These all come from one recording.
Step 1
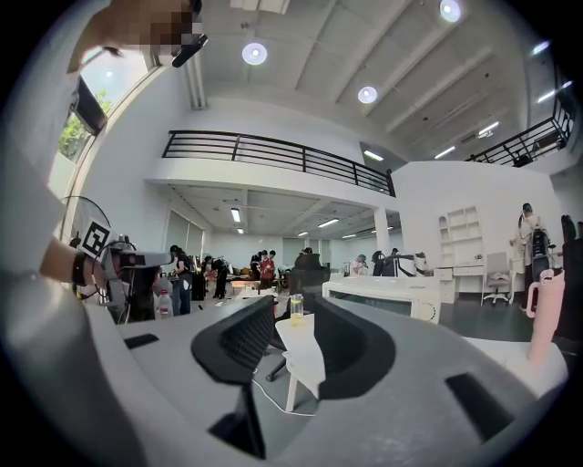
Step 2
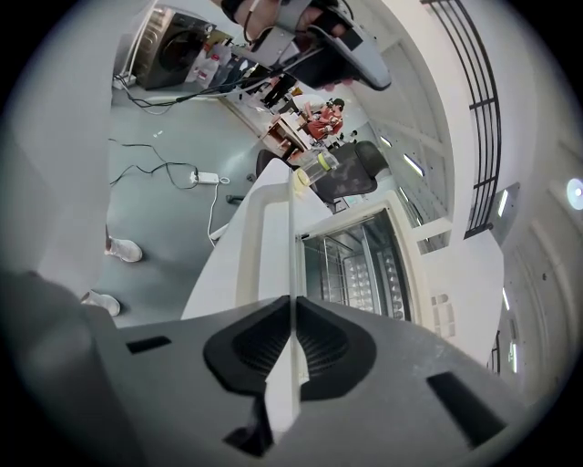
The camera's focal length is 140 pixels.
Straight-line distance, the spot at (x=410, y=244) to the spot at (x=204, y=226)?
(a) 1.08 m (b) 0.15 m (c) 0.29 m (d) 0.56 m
a
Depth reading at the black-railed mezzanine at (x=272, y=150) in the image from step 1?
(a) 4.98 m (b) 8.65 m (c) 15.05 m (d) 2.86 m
d
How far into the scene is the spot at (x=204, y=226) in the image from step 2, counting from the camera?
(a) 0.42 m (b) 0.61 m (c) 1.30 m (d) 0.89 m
d
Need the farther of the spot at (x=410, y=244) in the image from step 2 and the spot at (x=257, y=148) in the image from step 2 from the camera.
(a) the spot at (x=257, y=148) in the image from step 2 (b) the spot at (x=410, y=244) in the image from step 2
a
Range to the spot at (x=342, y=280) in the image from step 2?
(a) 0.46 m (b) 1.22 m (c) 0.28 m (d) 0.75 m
a
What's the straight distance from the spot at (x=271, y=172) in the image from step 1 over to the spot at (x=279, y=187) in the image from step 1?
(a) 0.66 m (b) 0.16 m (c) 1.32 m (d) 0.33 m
d
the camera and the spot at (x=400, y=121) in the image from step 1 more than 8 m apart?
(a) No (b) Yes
a
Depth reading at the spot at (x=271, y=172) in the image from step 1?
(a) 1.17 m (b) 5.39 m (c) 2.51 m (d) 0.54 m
c
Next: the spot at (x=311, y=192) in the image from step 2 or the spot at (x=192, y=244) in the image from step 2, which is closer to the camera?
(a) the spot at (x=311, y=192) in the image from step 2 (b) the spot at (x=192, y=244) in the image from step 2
a
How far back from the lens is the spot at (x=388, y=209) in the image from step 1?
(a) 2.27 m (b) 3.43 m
b
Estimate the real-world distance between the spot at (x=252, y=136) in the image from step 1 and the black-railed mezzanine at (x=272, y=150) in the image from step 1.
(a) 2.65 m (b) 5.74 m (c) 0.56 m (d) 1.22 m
c
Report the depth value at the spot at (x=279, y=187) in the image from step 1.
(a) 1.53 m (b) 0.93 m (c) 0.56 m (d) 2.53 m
d
